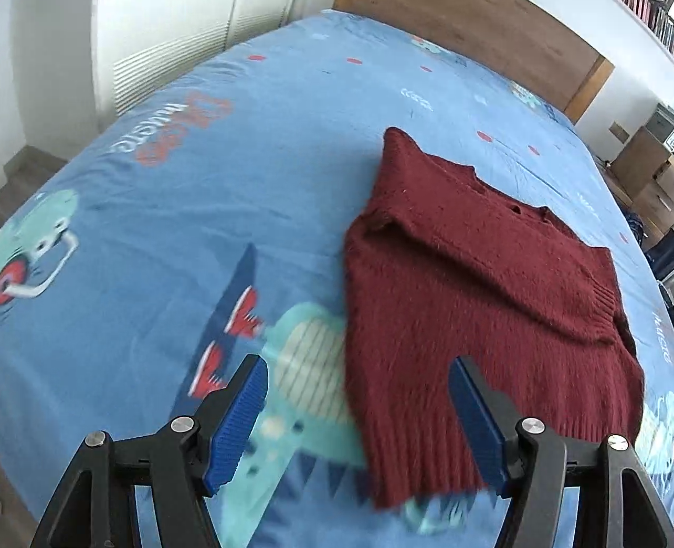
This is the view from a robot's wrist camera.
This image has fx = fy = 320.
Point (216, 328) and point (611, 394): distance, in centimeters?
~49.8 cm
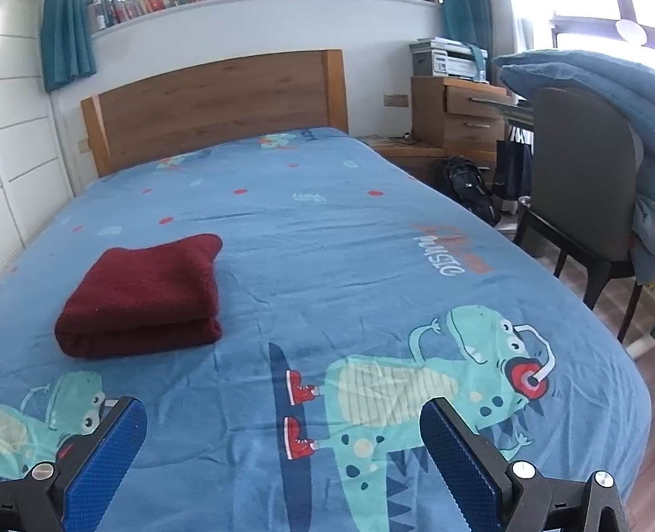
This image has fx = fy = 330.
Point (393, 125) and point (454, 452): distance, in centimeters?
~220.1 cm
